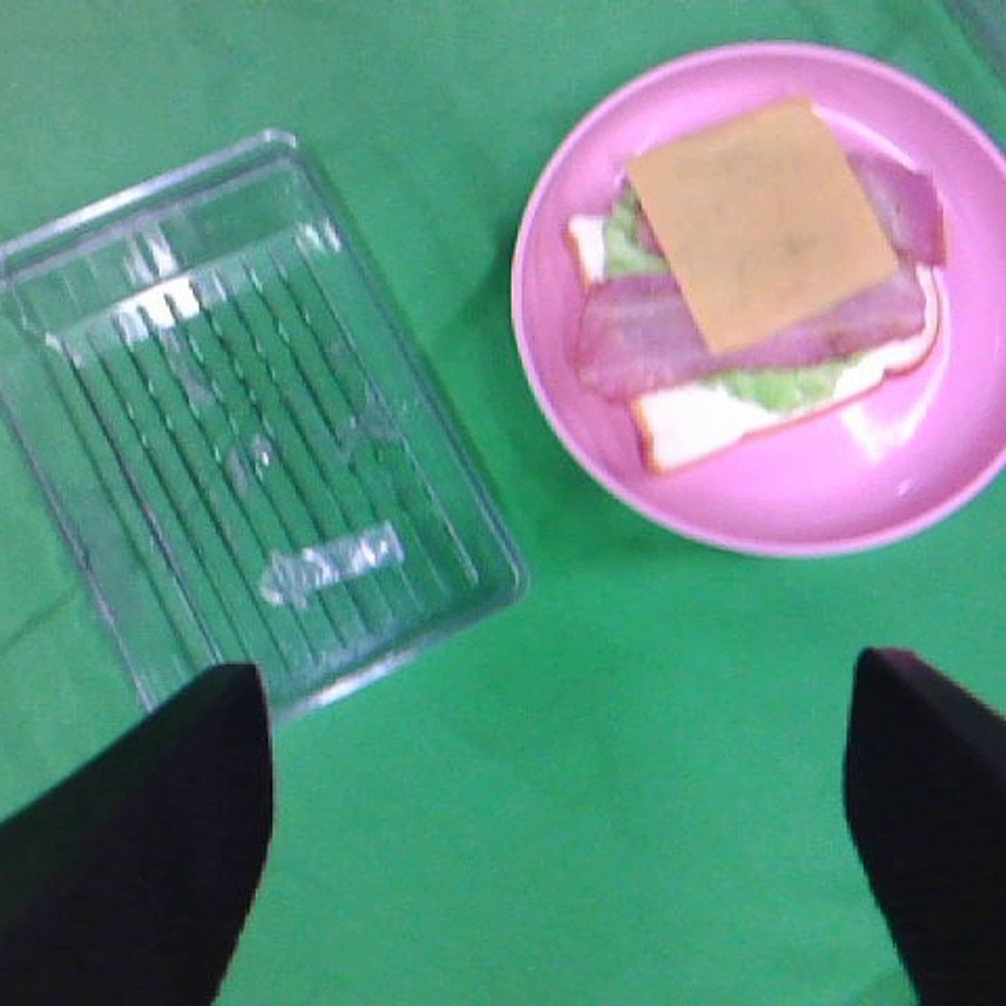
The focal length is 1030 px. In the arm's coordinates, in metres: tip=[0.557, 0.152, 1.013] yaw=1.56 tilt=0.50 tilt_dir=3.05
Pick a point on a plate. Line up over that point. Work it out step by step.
Plate: at (866, 472)
Going straight down, the gripper lands at: (503, 635)
Gap right in the picture ≈ 0.141 m
Gap up in the picture ≈ 0.066 m
Picture right, in the arm's axes = (cos(yaw), sin(yaw)) = (cos(1.56), sin(1.56)) = (0.011, 1.000)
Picture up, in the arm's axes = (-sin(yaw), cos(yaw)) = (-1.000, 0.011)
Move = gap right × picture right + gap up × picture up = 0.141 × (0.011, 1.000) + 0.066 × (-1.000, 0.011) = (-0.064, 0.142) m
Target = tip + move = (0.557, 0.152) + (-0.064, 0.142) = (0.493, 0.294) m
Length of the move = √((-0.064)² + 0.142²) = 0.156 m
Lined up already (within 0.02 m)? 0.156 ≥ 0.02, so no
